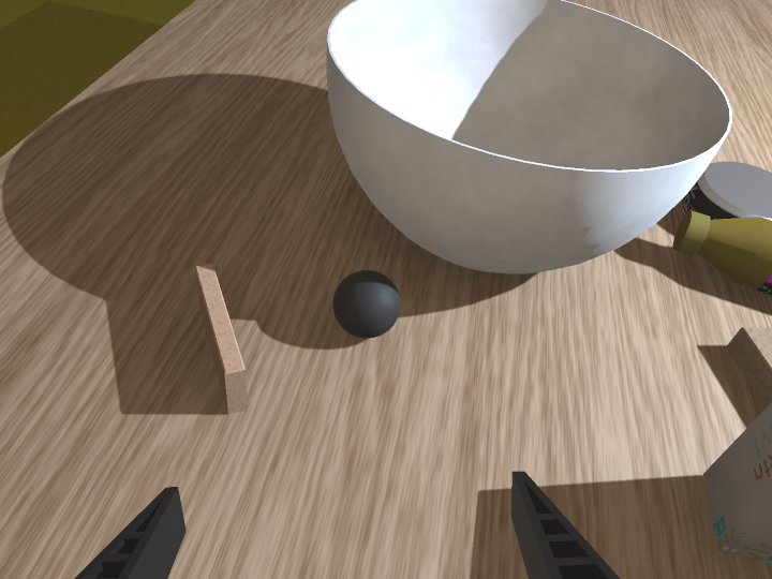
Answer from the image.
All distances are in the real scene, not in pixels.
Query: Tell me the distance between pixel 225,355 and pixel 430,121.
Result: 28.4 cm
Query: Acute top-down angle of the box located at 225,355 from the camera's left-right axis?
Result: 68 degrees
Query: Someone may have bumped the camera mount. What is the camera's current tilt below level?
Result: 44 degrees
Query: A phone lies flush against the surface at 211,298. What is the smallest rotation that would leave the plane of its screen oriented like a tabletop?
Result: 1 degree
